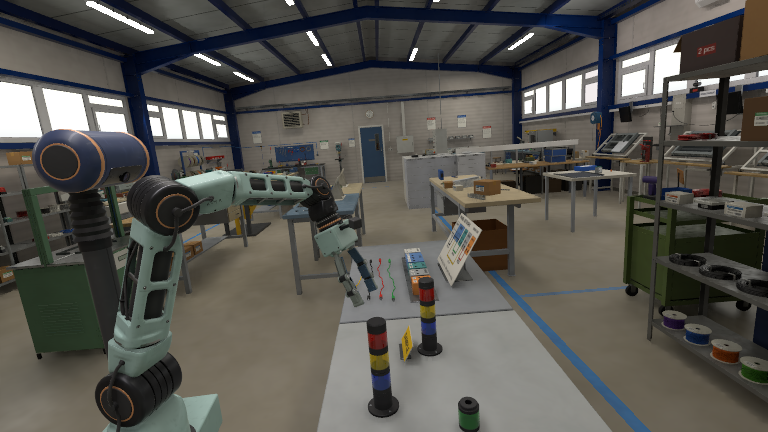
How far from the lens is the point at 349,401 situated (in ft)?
3.439

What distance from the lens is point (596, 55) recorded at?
8.752 meters

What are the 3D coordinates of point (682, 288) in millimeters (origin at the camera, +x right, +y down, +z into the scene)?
(2228, 541, 2835)

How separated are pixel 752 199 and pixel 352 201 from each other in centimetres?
340.7

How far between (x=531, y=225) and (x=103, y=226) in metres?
5.980

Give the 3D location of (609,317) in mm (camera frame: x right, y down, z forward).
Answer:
(1772, 797, 2985)

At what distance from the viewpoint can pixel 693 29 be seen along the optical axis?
5.953m

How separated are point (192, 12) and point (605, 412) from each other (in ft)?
27.032

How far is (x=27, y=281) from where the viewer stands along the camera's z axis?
2.893m

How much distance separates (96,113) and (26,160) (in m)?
2.417

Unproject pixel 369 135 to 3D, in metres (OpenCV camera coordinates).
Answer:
(-0.520, -2.889, 13.635)

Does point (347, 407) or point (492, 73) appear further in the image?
point (492, 73)

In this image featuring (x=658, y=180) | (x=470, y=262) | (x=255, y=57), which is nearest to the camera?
(x=470, y=262)

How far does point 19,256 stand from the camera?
17.738 feet

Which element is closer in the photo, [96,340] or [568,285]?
[96,340]

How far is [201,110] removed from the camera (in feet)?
37.461

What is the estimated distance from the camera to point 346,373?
3.861 ft

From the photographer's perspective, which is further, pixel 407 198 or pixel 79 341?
pixel 407 198

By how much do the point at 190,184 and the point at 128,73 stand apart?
9.373 m

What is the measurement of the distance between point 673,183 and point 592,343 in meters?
5.715

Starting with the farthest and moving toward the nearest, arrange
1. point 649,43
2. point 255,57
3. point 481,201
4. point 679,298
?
point 255,57, point 649,43, point 481,201, point 679,298

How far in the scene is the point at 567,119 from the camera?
10305mm

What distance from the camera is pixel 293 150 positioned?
45.224ft
